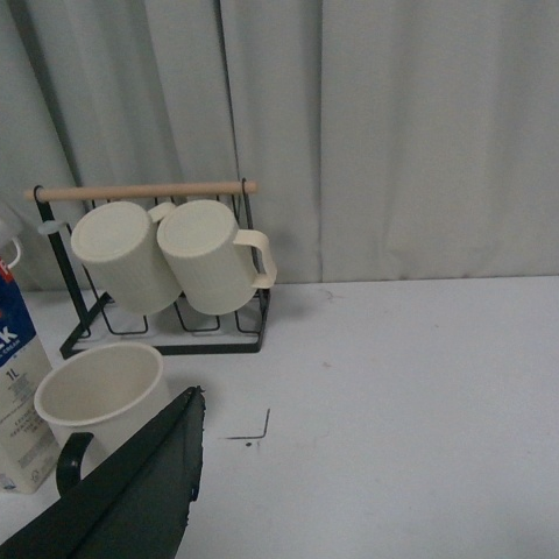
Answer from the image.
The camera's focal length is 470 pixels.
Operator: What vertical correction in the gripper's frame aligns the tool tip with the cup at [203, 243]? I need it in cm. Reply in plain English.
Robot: For the arm to point straight at the cup at [203, 243], its up/down shift in the gripper's frame is 11.2 centimetres down.
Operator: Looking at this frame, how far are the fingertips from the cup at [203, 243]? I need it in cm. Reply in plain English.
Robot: The straight-line distance between the gripper tips and the cup at [203, 243] is 35.9 centimetres.
